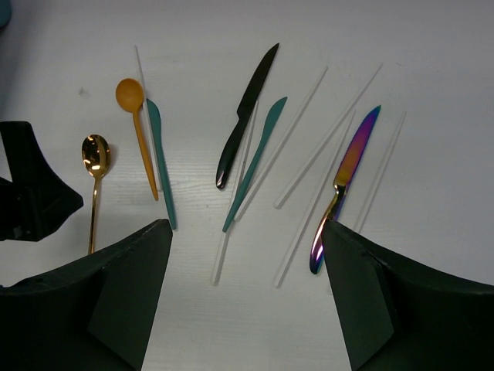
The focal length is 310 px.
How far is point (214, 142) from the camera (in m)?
0.39
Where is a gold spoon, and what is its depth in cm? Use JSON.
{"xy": [96, 158], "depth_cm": 38.3}
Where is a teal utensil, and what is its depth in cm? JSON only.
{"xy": [273, 115], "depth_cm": 38.4}
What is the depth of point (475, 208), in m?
0.32
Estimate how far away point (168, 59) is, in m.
0.43
